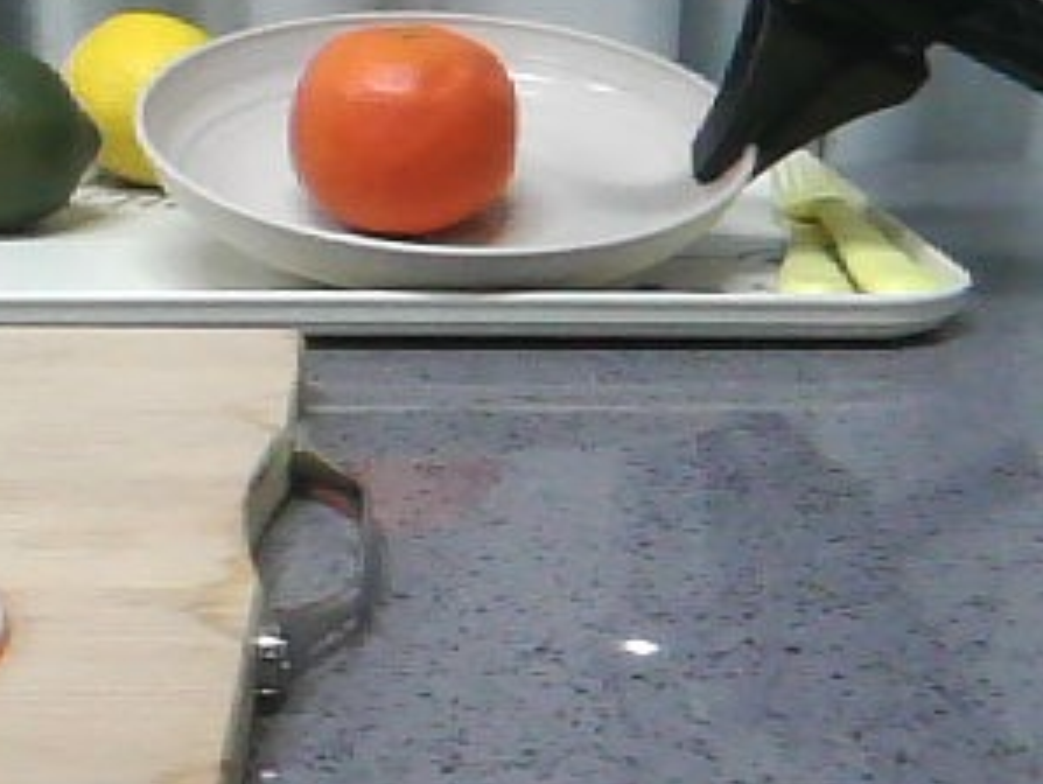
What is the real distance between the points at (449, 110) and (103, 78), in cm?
20.6
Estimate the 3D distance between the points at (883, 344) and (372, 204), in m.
0.152
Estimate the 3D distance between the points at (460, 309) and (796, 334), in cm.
9.4
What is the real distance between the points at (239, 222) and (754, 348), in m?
0.149
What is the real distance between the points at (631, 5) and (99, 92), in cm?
23.3
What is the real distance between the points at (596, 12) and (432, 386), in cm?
32.0
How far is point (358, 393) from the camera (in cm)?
48.8
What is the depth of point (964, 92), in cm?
77.7
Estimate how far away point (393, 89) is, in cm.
49.6
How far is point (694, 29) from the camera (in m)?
0.780
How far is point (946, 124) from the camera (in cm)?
77.9
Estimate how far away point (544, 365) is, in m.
0.484
